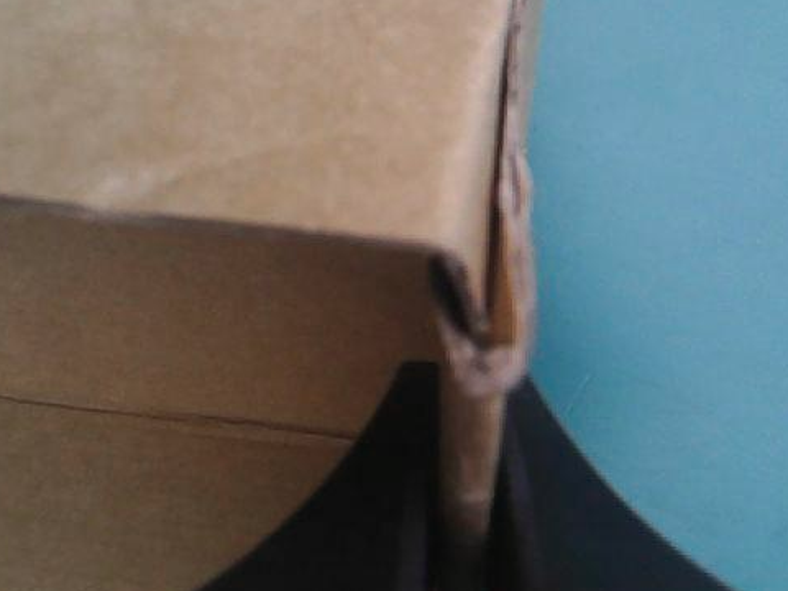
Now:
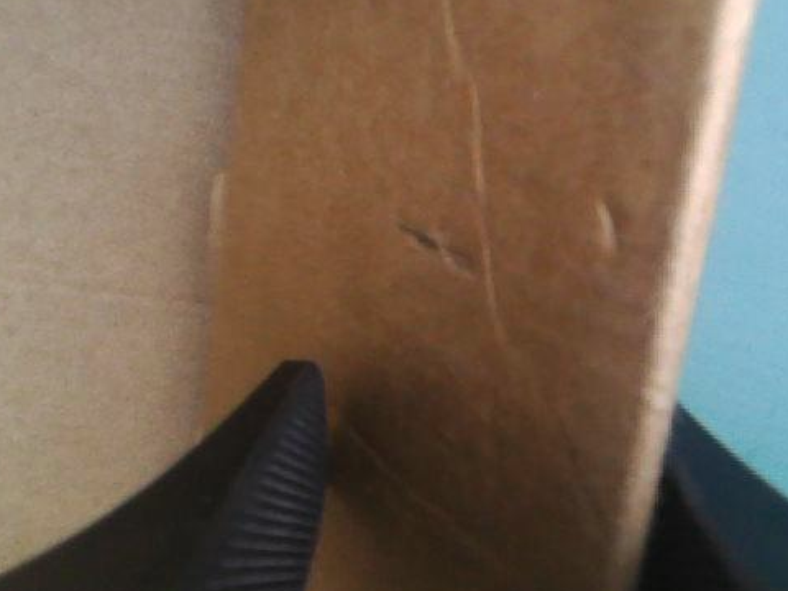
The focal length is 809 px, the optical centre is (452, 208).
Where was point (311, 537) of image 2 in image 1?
on the gripper
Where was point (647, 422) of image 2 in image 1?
moved
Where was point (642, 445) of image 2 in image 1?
moved
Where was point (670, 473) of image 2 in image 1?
on the gripper
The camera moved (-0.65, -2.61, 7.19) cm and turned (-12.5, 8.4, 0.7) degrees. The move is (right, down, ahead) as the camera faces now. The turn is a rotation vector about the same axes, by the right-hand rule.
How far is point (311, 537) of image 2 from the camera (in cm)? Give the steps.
Match in image 1: it moves with the camera, so can't triangulate
Depth by eye ~ 11.2 cm
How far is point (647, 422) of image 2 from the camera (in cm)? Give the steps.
Match in image 1: it moved, so can't triangulate
Depth by eye ~ 8.5 cm
